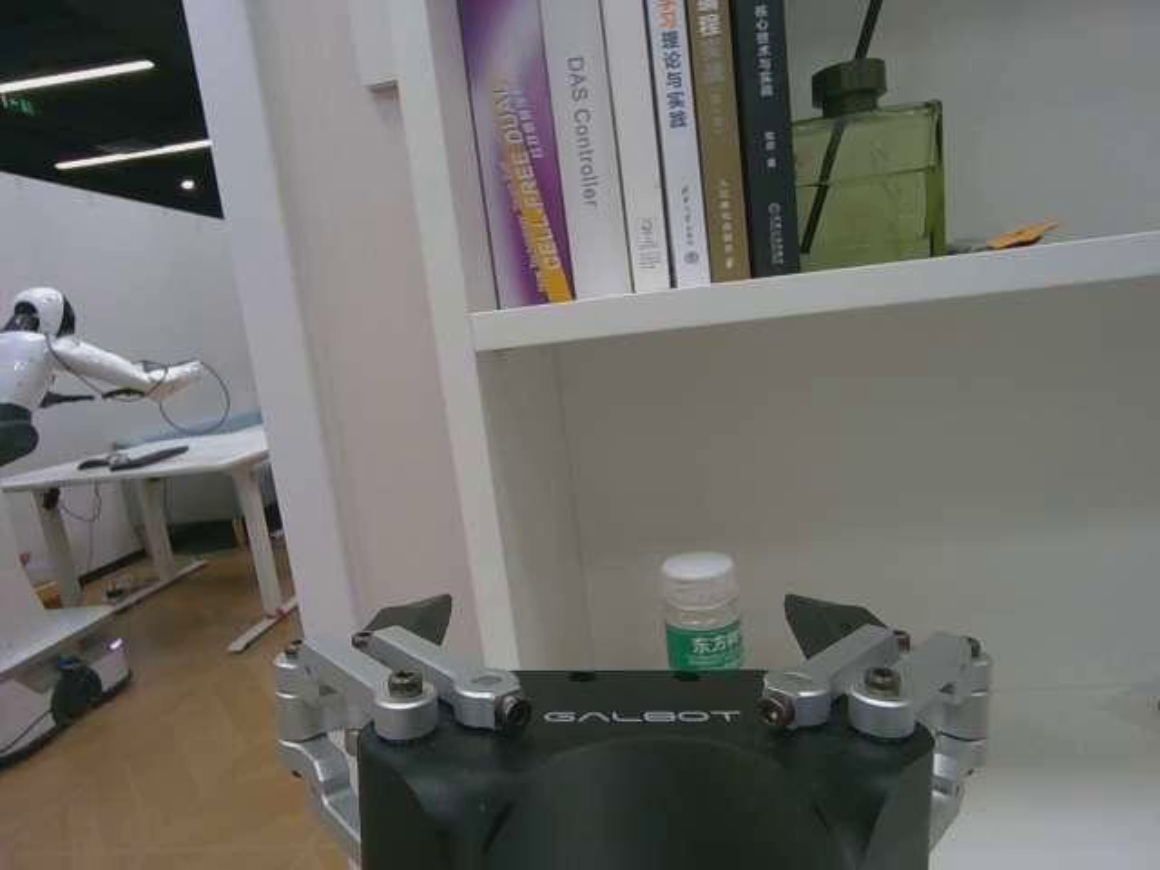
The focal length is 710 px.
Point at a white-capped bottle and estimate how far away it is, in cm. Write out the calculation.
Pixel: (702, 613)
Edge pixels: (665, 614), (739, 608)
Size in pixels = √((739 − 665)² + (614 − 608)²) = 74 px
Actual size ≈ 3.9 cm
Depth = focal length × actual size / size in pixels = 710 × 3.9 / 74 = 37.4 cm
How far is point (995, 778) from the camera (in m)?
0.482
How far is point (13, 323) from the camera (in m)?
2.444
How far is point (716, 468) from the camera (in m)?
0.576
